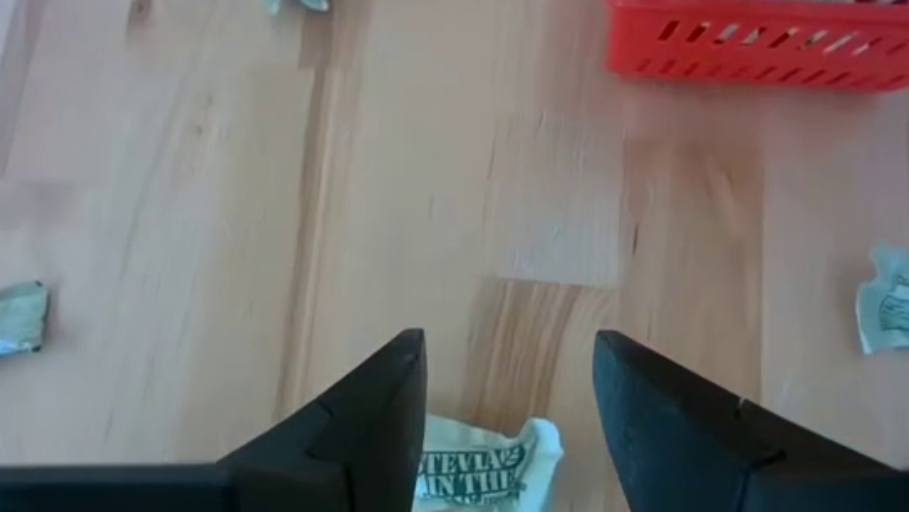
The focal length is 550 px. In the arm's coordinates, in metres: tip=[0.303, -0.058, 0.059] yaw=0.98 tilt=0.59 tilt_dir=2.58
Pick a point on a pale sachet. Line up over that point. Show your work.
Pale sachet: pixel (485, 472)
Going straight down, the gripper lands at: (501, 366)
Error right in the image ≈ -0.005 m
Error up in the image ≈ -0.029 m
Image right, in the arm's axes = (cos(yaw), sin(yaw)) = (cos(0.98), sin(0.98)) = (0.557, 0.830)
Image up, in the arm's axes = (-sin(yaw), cos(yaw)) = (-0.830, 0.557)
Move = error right · image right + error up · image up = -0.005 · (0.557, 0.830) + (-0.029) · (-0.830, 0.557) = (0.021, -0.020) m
Goal = tip + move = (0.303, -0.058) + (0.021, -0.020) = (0.324, -0.078) m
Distance to move = √(0.021² + (-0.020)²) = 0.029 m
Lined up before the move (within 0.02 m)? 0.029 ≥ 0.02, so no
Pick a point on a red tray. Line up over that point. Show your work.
Red tray: pixel (817, 44)
Going straight down, the gripper lands at: (501, 366)
Error right in the image ≈ 0.079 m
Error up in the image ≈ 0.077 m
Image right, in the arm's axes = (cos(yaw), sin(yaw)) = (cos(0.98), sin(0.98)) = (0.557, 0.830)
Image up, in the arm's axes = (-sin(yaw), cos(yaw)) = (-0.830, 0.557)
Move = error right · image right + error up · image up = 0.079 · (0.557, 0.830) + 0.077 · (-0.830, 0.557) = (-0.020, 0.108) m
Goal = tip + move = (0.303, -0.058) + (-0.020, 0.108) = (0.283, 0.050) m
Distance to move = √((-0.020)² + 0.108²) = 0.110 m
Lined up before the move (within 0.02 m)? 0.110 ≥ 0.02, so no
